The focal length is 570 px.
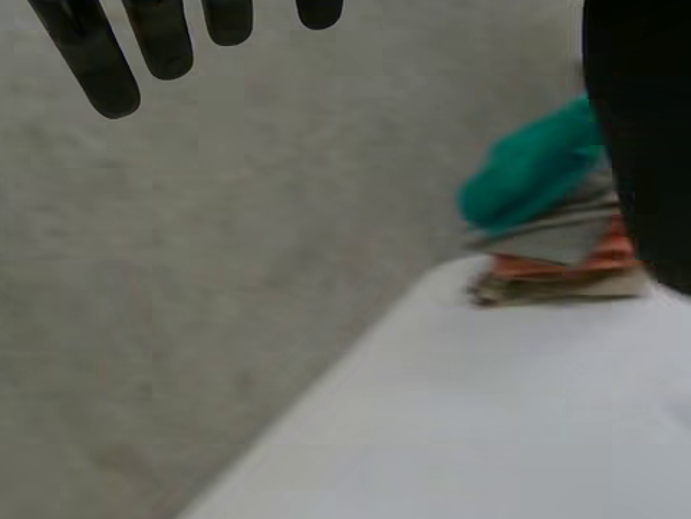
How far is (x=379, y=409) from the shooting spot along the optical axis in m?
0.605

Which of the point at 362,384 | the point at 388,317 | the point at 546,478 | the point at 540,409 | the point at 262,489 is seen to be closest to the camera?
the point at 546,478

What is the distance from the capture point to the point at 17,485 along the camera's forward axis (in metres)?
0.570

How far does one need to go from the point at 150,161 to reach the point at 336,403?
355mm

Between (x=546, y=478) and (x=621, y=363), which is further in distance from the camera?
(x=621, y=363)

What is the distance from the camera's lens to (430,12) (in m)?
0.931

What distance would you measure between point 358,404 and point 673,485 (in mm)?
345

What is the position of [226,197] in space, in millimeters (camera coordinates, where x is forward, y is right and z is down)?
(701, -149, -77)

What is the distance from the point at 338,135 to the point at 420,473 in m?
0.492

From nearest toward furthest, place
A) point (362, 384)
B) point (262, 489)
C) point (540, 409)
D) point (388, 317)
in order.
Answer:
point (540, 409) < point (262, 489) < point (362, 384) < point (388, 317)

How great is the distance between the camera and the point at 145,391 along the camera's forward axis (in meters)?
0.641

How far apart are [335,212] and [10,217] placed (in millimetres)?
402

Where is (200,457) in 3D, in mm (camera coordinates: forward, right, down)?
(676, -173, 237)

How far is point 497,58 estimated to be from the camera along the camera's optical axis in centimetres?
103.1

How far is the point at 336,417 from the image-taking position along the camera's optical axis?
63.7 centimetres

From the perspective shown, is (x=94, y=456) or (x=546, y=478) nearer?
(x=546, y=478)

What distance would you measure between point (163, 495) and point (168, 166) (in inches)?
15.01

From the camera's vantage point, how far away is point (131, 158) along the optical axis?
633 mm

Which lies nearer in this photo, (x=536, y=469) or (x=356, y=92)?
(x=536, y=469)

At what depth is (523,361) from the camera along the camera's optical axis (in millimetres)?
549

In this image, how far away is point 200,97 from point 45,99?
0.574 ft

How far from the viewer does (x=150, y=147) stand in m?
0.645

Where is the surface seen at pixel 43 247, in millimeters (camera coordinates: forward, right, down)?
(581, -315, -12)
